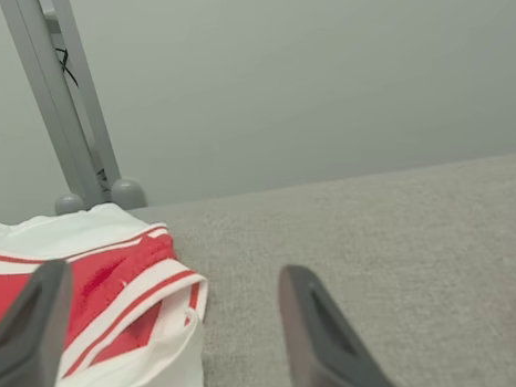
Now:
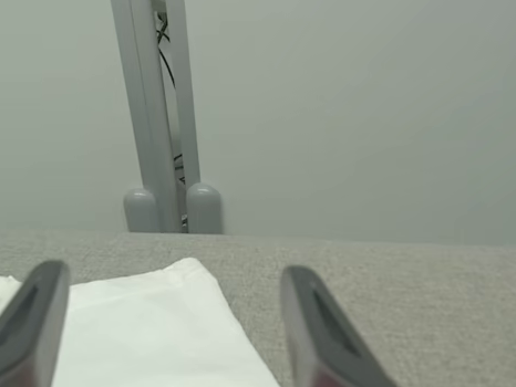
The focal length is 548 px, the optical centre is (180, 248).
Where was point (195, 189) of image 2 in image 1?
[117, 185]
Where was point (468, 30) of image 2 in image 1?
[320, 8]
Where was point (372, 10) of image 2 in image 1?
[237, 3]
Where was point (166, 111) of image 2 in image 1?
[78, 119]
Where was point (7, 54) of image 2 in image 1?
out of view
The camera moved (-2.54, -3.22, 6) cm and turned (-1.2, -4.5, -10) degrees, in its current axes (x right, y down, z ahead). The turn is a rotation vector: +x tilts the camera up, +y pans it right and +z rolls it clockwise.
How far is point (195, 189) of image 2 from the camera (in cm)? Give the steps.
In image 1: (117, 185)
Lens distortion: small
Without the rotation = (117, 185) rotated by (1.2, 4.5, 10) degrees = (173, 168)
Shift in x = 173 - 195 = -22 px
Pixels from centre = 173 - 180 = -7 px
Depth = (focal length · move right - pixels from centre · move ahead) / shift = (548 · (-2.54) - (-7) · 6) / (-22) = (-1391.92 - (-42)) / (-22) = -1349.92 / (-22) = 61.4 cm
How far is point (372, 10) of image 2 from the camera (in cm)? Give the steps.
In image 1: (237, 3)
Lens distortion: small
Without the rotation = (237, 3) rotated by (1.2, 4.5, 10) degrees = (325, 3)
Shift in x = 325 - 372 = -47 px
Pixels from centre = 325 - 180 = 145 px
Depth = (focal length · move right - pixels from centre · move ahead) / shift = (548 · (-2.54) - 145 · 6) / (-47) = (-1391.92 - 870) / (-47) = -2261.92 / (-47) = 48.1 cm
